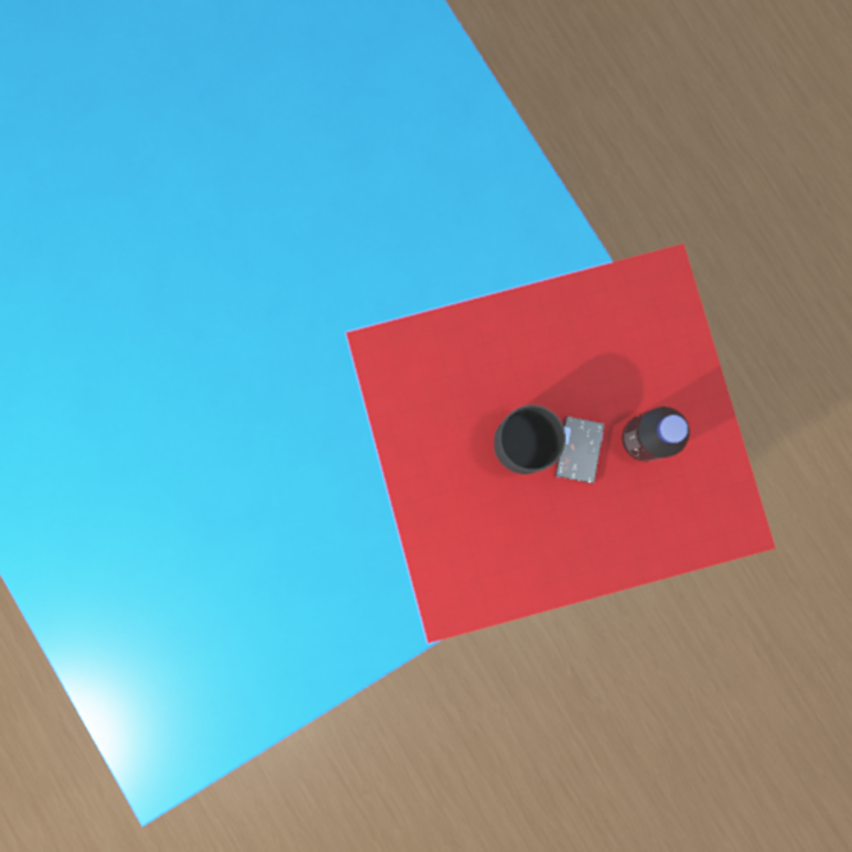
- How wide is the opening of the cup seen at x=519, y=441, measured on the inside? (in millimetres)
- 73 mm
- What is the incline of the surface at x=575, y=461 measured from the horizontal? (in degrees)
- 0 deg
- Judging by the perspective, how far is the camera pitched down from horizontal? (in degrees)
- 85 deg
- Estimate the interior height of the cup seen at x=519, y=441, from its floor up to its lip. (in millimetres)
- 79 mm
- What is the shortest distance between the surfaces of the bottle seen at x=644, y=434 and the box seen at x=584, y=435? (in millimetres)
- 26 mm
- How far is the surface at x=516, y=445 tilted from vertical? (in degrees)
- 90 deg
